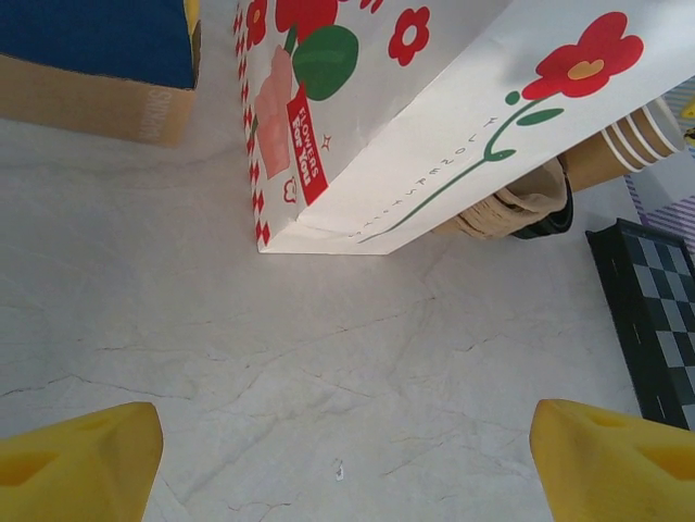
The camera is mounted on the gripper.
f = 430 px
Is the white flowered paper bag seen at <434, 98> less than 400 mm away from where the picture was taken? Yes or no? yes
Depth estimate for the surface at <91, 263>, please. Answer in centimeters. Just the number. 23.3
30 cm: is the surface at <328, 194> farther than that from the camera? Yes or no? no
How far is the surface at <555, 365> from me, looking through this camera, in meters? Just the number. 0.418
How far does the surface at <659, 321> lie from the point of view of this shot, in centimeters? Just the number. 48.2
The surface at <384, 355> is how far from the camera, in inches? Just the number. 12.4
